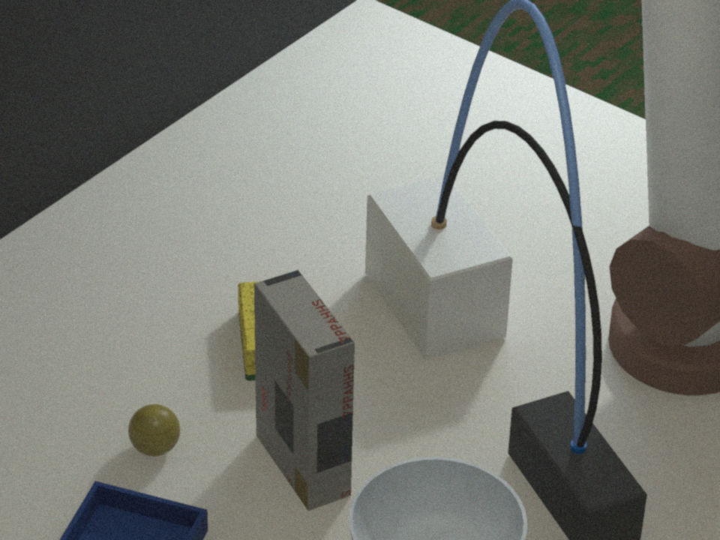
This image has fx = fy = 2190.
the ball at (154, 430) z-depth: 178cm
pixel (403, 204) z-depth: 192cm
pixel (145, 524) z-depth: 174cm
